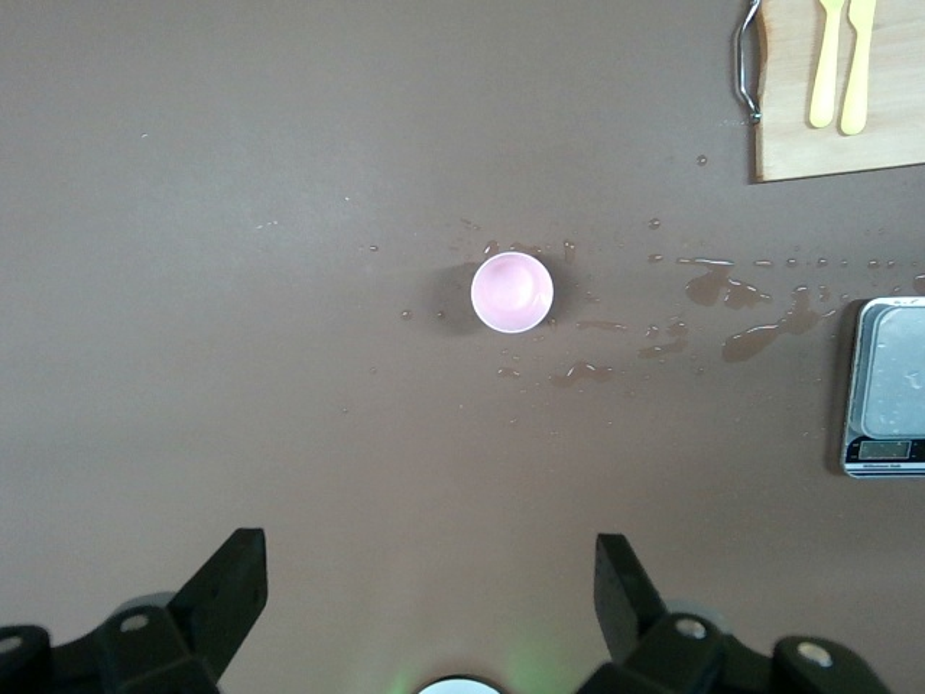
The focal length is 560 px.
**Question:** The camera defines the axes x right, y down, z forward. What's the position of the pink cup relative to it in centimetres?
**Answer:** (4.6, -6.9, 57.5)

